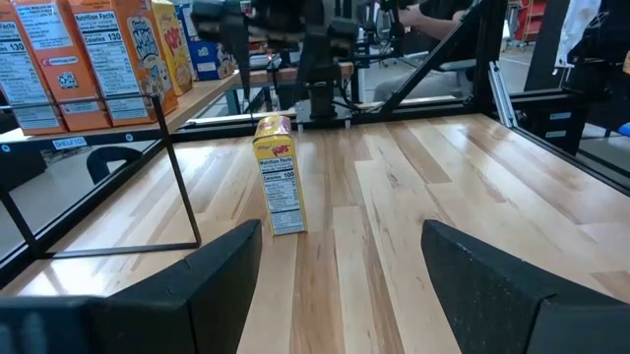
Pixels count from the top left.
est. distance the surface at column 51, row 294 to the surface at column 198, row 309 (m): 0.38
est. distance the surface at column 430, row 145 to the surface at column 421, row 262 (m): 0.32
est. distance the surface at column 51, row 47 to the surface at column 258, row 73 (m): 1.54
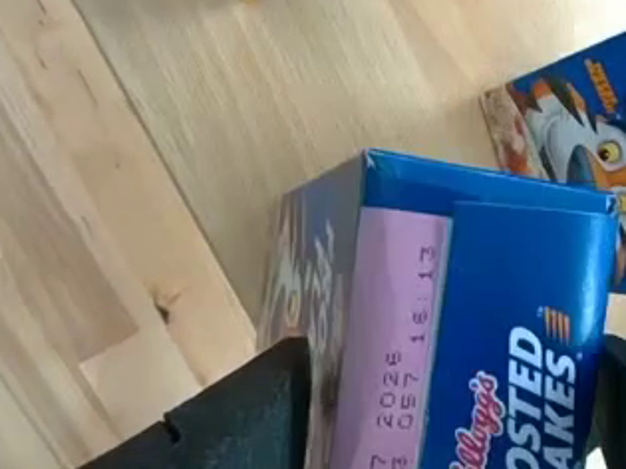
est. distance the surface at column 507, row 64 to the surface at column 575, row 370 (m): 0.17
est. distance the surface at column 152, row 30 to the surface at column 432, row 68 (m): 0.09
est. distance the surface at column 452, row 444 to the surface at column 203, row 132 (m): 0.14
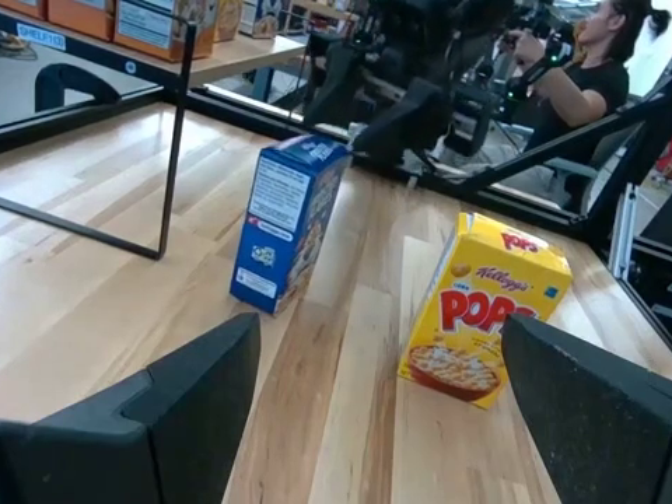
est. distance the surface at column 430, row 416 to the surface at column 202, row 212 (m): 0.29
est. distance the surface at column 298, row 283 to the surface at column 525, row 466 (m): 0.21
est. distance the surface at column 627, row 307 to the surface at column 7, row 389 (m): 0.64
